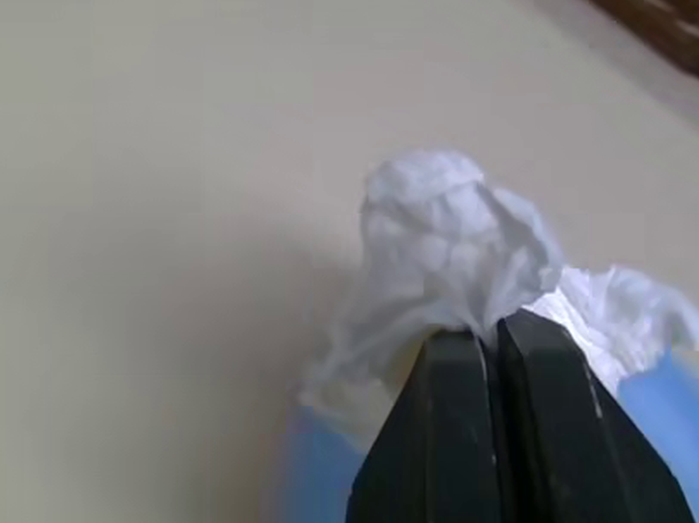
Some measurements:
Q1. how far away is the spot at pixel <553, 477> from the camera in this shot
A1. 6.0 cm

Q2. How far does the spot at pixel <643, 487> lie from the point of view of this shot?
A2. 6.1 cm

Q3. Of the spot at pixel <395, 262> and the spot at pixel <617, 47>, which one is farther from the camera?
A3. The spot at pixel <617, 47>

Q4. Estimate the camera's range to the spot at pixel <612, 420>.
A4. 6.8 cm

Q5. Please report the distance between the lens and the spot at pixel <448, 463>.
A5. 6.2 cm

